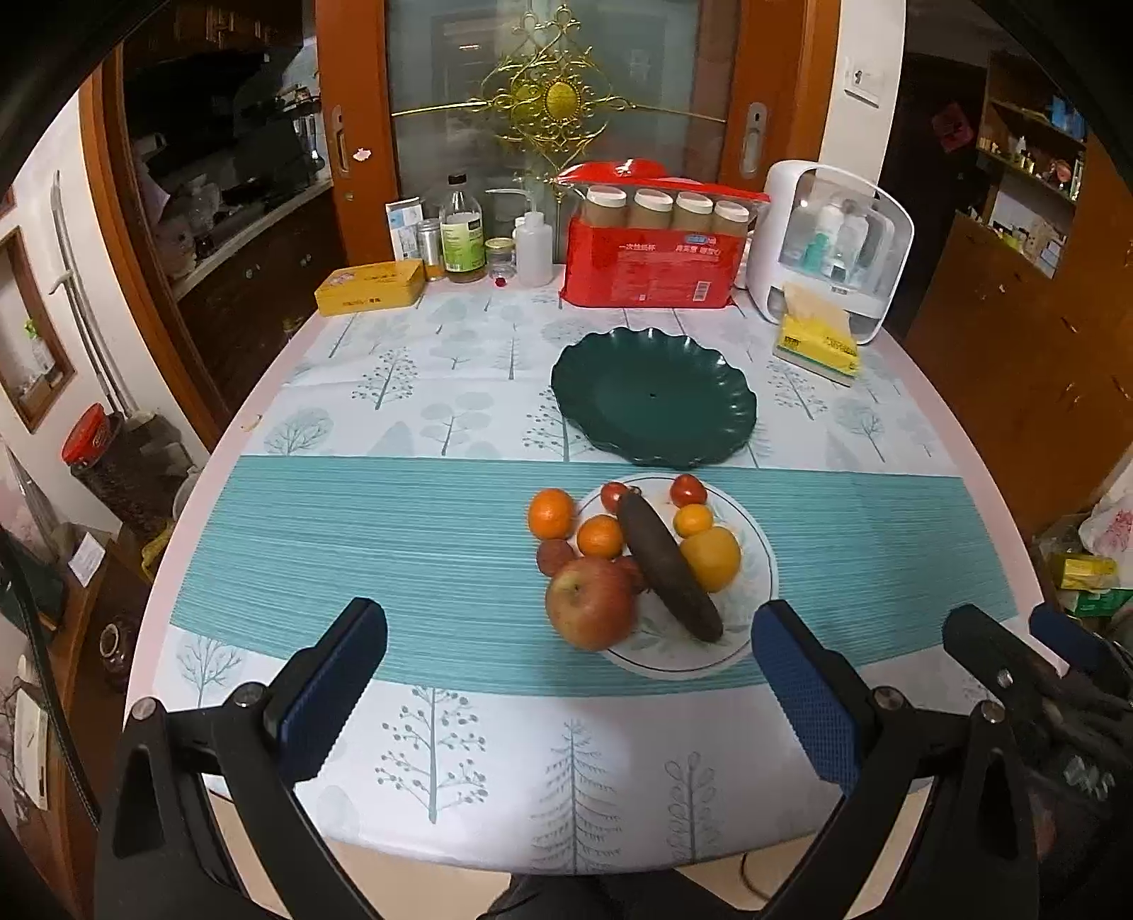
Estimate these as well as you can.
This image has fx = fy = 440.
In terms of width, is the red apple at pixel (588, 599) smaller than 10 cm? Yes or no? Answer: yes
Imagine someone sliding the yellow tissue pack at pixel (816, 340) over to the red apple. Right or left, in the image? Answer: left
which direction in depth does the yellow tissue pack travel to get to the red apple: farther from the camera or closer to it? Answer: closer
vertically in the picture, does the white patterned plate at pixel (658, 650) go down or up to reach the yellow tissue pack? Answer: up
Picture-wise, does getting the red apple to the dark green scalloped plate at pixel (651, 397) require moving it down or up? Answer: up
